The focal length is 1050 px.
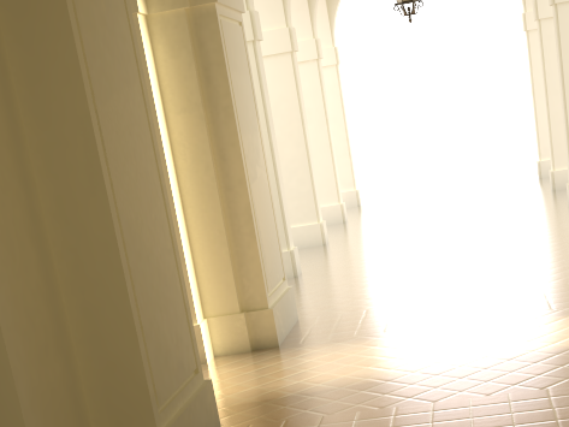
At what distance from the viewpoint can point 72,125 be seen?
6.93 meters

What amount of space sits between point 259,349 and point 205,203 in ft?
5.45

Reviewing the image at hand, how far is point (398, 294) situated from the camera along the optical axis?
13.5m

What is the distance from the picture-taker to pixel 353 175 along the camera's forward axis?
2800cm

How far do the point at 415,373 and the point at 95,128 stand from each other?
12.5ft

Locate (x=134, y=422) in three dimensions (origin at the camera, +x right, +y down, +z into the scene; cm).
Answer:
(-103, 141, 708)

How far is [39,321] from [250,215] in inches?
196

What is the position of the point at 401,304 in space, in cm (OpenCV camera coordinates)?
(141, 109, 1274)

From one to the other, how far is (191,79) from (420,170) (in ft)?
93.7

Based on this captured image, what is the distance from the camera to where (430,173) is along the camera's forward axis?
36.3 m

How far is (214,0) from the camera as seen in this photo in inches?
441

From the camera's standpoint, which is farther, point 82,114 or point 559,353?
point 559,353

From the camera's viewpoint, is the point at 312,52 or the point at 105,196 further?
the point at 312,52

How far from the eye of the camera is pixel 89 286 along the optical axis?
23.0ft

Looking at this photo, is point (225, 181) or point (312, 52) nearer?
point (225, 181)

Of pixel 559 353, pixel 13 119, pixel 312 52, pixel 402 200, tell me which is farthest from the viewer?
pixel 402 200

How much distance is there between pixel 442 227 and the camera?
65.7ft

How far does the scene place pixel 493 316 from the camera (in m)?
11.1

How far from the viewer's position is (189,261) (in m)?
11.3

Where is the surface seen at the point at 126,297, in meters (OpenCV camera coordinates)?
(-1.04, 0.55, 6.99)

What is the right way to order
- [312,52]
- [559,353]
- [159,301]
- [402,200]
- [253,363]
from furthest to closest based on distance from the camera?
1. [402,200]
2. [312,52]
3. [253,363]
4. [559,353]
5. [159,301]

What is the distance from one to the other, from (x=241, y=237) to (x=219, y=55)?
185 cm

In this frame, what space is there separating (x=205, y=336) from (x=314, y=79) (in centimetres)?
1352
